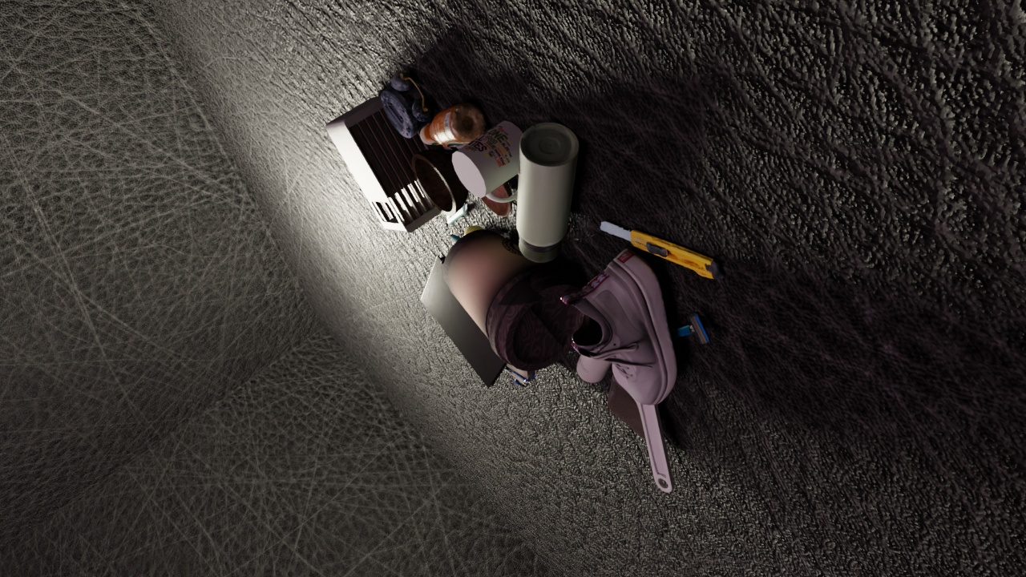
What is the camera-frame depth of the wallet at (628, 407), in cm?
126.2
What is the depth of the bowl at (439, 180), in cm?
127.0
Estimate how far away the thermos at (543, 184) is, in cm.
101.9
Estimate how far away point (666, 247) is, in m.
0.921
